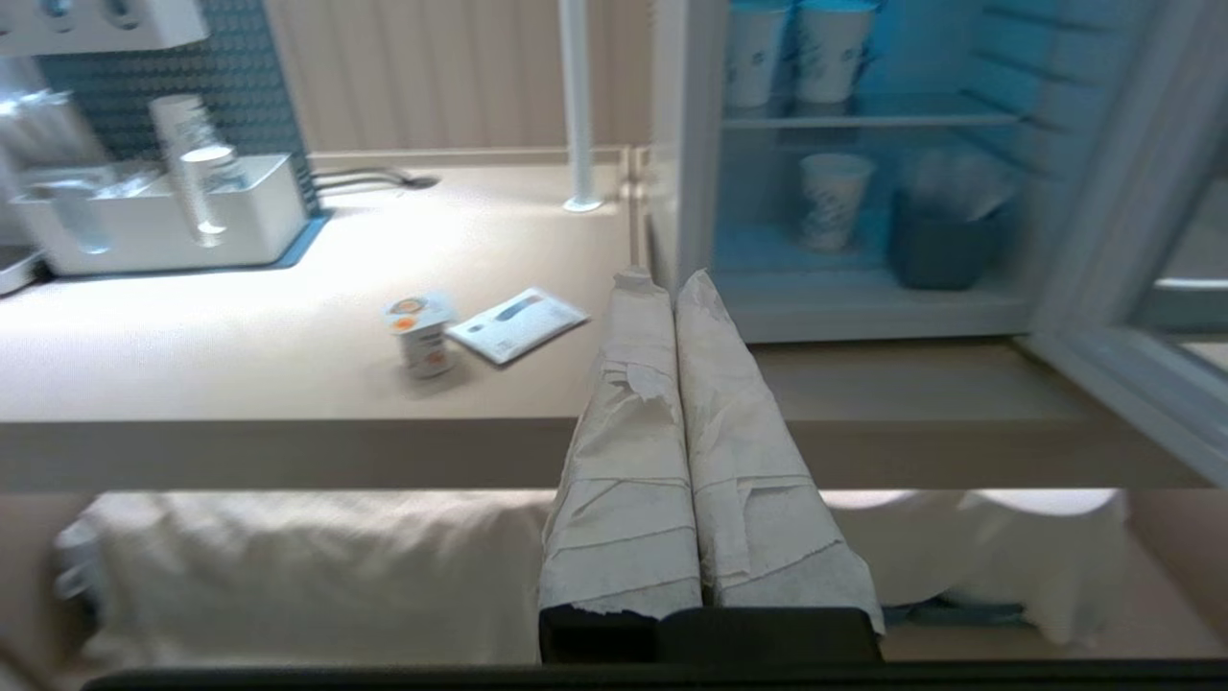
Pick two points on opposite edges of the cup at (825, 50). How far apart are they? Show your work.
Actual span ≈ 6.2 cm
Endpoints: (798, 50), (863, 52)
Span in pixels = sqrt((863 - 798)^2 + (52 - 50)^2) = 65 px
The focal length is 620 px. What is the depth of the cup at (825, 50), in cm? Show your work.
Depth = focal length * actual span / span in pixels = 620 * 6.2 / 65 = 59.1 cm
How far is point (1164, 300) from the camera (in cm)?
62.9
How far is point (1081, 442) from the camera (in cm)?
56.6
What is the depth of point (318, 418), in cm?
56.3
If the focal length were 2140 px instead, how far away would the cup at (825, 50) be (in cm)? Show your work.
Depth = focal length * actual span / span in pixels = 2140 * 6.2 / 65 = 204.1 cm
